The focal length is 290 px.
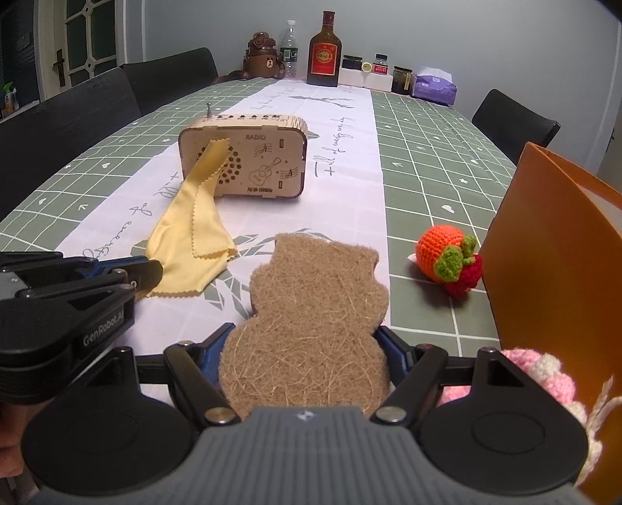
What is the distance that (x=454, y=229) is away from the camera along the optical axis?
18.9cm

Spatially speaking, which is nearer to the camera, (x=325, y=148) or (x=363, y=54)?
(x=325, y=148)

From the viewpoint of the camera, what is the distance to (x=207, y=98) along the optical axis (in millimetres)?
592

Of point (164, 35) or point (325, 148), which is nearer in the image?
point (325, 148)

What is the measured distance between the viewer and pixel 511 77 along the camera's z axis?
2.349 feet

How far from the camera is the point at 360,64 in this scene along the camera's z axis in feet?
2.59

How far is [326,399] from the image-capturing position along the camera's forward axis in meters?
0.10

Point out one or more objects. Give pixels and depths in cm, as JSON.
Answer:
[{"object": "orange paper bag", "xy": [556, 264], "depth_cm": 12.1}, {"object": "cloth", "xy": [194, 233], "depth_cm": 21.2}, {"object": "brown bear-shaped fibre sponge", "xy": [311, 311], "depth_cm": 13.1}, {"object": "orange crocheted fruit", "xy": [447, 253], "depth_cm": 17.3}]

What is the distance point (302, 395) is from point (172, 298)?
0.12 metres

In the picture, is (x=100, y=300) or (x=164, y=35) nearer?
(x=100, y=300)

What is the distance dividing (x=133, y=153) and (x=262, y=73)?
2.234ft

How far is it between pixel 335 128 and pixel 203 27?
86.5cm

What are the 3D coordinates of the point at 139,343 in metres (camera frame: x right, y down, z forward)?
(-0.100, 0.049, 0.149)

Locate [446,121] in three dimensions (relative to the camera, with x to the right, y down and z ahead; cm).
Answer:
(34.8, -35.0, 60.5)

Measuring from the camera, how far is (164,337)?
0.510 ft

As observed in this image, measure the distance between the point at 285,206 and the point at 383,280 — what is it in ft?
0.37

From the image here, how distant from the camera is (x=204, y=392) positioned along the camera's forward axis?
6.5 cm

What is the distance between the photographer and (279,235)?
0.17m
